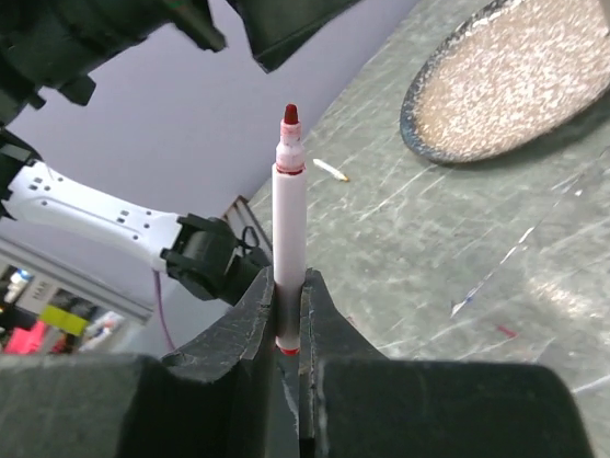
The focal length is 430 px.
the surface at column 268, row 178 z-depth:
0.843 metres.
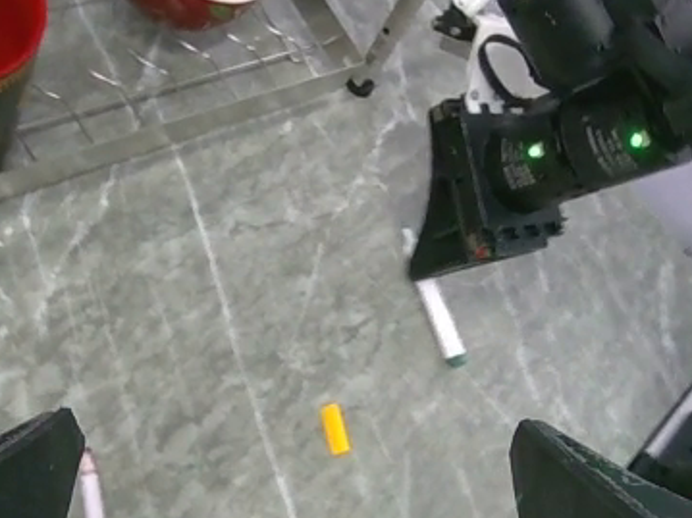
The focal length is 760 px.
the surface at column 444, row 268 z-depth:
0.505 metres.
